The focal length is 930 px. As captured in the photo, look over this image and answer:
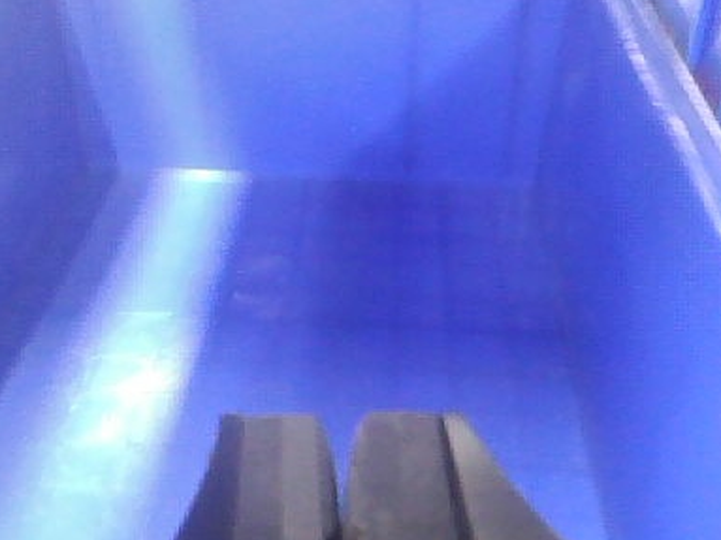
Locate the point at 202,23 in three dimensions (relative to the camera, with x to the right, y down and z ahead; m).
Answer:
(-0.099, -0.154, 0.574)

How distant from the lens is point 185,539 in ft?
0.30

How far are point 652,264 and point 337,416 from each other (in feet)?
0.56

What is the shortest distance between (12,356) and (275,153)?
22.6 cm

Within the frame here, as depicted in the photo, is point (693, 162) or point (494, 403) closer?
point (693, 162)

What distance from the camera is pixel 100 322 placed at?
19.93 inches

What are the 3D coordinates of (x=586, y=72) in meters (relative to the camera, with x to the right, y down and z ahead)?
(0.118, -0.104, 0.490)

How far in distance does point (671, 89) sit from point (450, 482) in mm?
307

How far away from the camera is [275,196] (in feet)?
2.01

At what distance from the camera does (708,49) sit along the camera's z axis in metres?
0.68

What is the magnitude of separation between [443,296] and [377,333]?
2.00 inches

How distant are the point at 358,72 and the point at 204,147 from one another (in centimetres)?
11.8

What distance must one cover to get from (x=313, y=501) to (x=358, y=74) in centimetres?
52.0

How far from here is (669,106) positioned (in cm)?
35.5

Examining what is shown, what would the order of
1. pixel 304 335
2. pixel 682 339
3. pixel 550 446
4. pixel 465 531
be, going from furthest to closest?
1. pixel 304 335
2. pixel 550 446
3. pixel 682 339
4. pixel 465 531

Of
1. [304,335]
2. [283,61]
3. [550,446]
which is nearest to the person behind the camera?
[550,446]

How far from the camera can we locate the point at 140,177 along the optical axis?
62.6cm

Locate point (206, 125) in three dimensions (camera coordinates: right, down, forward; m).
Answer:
(-0.103, -0.097, 0.616)

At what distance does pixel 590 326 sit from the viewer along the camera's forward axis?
0.45m

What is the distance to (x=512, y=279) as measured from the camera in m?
0.54

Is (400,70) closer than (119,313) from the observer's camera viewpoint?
No

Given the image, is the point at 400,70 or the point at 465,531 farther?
the point at 400,70

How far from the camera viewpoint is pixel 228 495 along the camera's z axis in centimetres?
9.5
